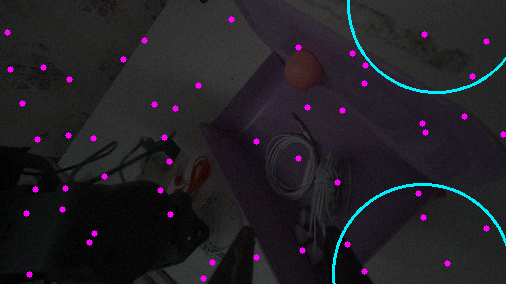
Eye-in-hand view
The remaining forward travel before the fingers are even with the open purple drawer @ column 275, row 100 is 19 centimeters.
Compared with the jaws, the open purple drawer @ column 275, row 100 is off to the left.
